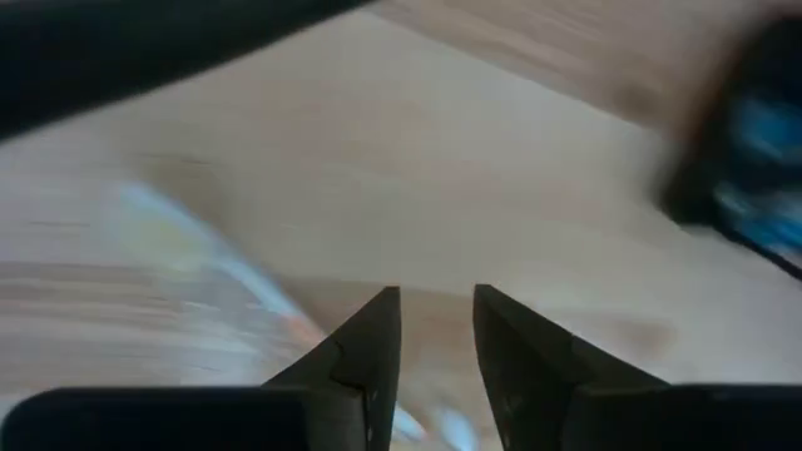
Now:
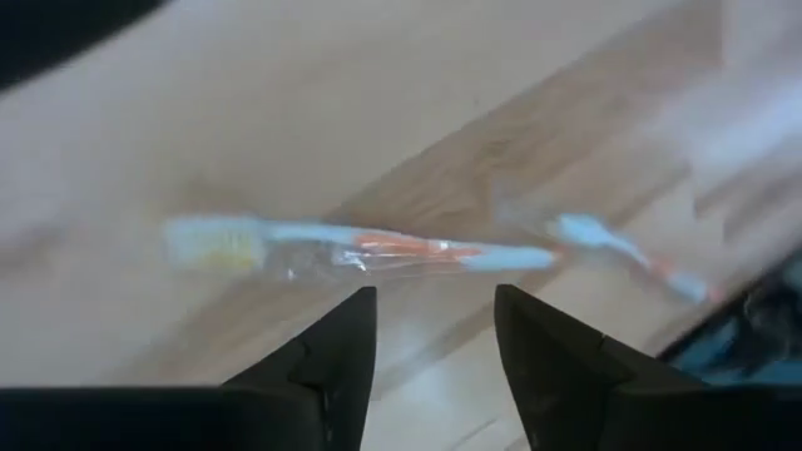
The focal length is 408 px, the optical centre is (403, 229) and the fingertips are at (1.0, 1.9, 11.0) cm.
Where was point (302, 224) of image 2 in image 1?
[253, 271]
